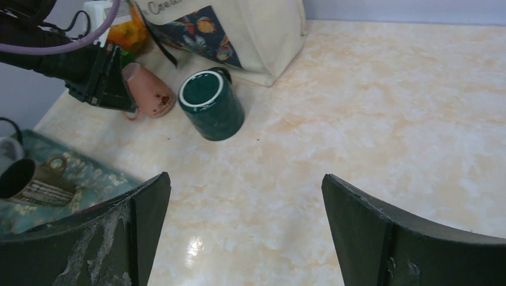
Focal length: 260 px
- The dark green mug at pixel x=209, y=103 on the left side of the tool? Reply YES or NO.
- YES
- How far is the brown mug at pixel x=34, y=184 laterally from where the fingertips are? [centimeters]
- That's 31.4 cm left.
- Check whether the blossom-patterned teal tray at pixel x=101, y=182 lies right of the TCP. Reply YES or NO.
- NO
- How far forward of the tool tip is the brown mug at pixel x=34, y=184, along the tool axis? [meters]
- About 0.116 m along the axis.
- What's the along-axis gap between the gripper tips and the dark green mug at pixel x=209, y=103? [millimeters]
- Approximately 201 mm.
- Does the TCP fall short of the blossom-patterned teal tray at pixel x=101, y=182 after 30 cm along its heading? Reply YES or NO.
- NO
